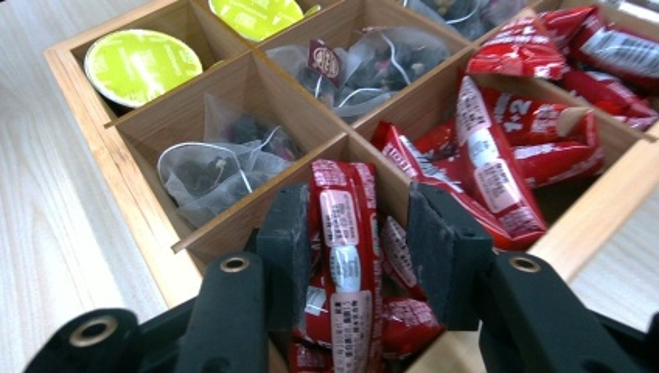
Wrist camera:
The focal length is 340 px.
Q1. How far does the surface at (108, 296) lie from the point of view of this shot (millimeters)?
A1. Approximately 176 mm.

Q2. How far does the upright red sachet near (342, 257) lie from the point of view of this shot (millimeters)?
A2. Approximately 96 mm.

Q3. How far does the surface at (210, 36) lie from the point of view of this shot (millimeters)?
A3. Approximately 190 mm.

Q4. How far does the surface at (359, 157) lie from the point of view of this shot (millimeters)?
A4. Approximately 123 mm.

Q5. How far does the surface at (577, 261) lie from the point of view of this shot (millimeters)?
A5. Approximately 91 mm.

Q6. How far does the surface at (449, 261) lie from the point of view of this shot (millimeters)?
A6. Approximately 69 mm.

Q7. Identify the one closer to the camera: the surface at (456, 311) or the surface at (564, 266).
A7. The surface at (456, 311).

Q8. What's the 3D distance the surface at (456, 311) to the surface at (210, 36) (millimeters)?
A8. Approximately 188 mm.

